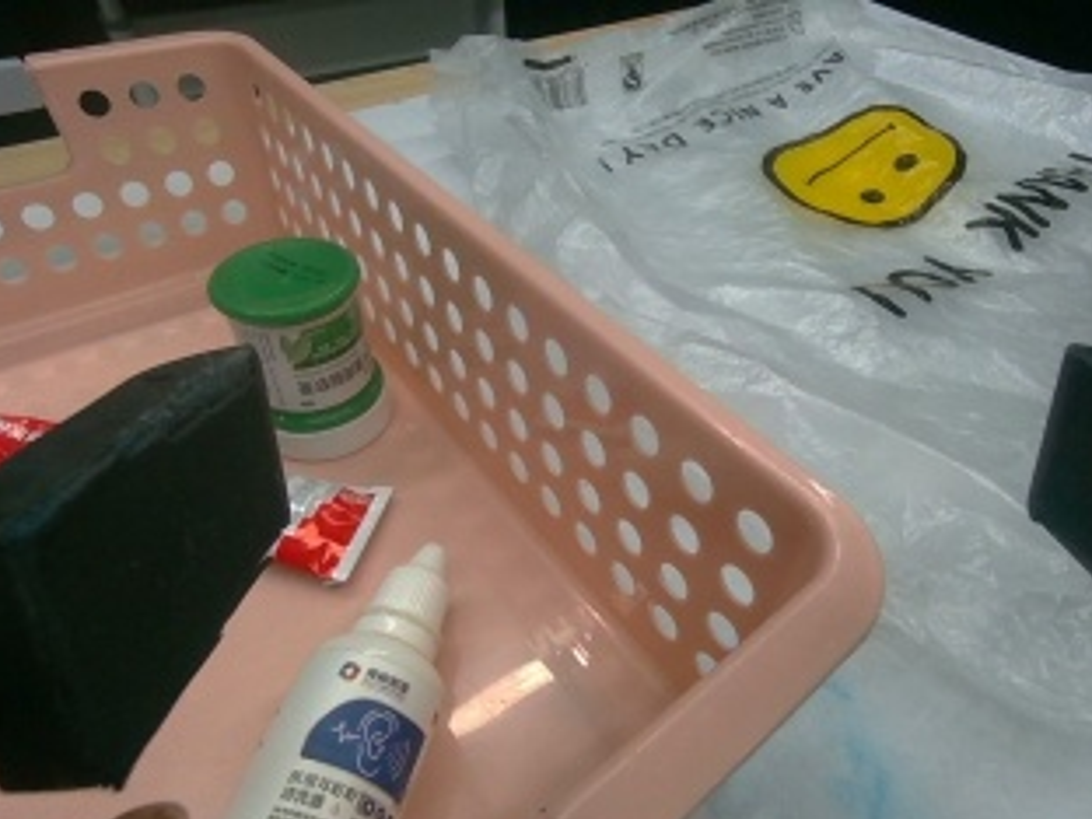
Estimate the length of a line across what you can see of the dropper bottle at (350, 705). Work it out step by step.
Actual size ~ 2.9 cm
Opposite edges: (298, 678), (425, 744)
Size in the image = sqrt((425 - 298)**2 + (744 - 678)**2) = 143 px
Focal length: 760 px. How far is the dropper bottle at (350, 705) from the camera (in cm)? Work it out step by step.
Distance from the camera = focal length * actual size / size in the image = 760 * 2.9 / 143 = 15.4 cm
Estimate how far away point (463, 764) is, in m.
0.170
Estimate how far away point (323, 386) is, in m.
0.216
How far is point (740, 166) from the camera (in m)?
0.374
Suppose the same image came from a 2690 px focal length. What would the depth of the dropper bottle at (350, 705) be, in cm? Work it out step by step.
Distance from the camera = focal length * actual size / size in the image = 2690 * 2.9 / 143 = 54.6 cm
